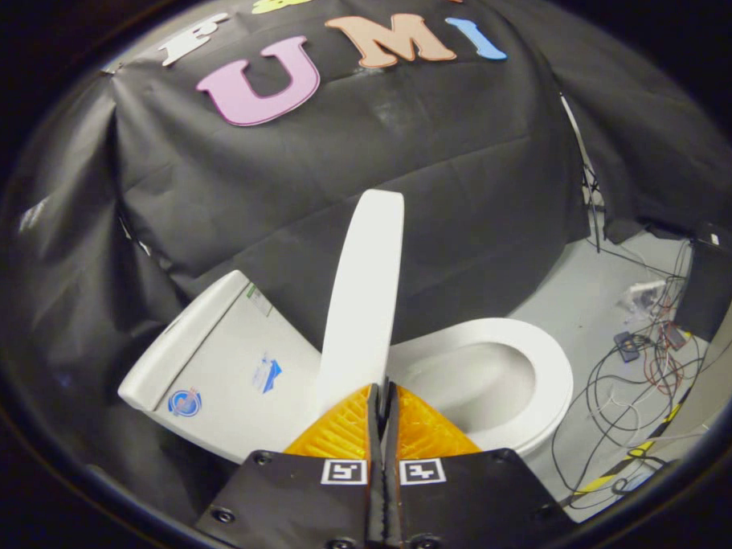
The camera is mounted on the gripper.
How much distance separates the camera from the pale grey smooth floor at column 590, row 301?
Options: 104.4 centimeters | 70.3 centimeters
70.3 centimeters
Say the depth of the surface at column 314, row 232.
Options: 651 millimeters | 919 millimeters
651 millimeters
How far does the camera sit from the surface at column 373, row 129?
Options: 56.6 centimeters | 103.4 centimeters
56.6 centimeters
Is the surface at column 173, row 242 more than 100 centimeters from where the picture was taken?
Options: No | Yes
No
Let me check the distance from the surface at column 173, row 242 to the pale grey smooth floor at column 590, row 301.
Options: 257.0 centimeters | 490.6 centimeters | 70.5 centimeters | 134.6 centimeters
134.6 centimeters
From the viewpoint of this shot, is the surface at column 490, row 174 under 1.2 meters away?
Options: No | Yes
Yes
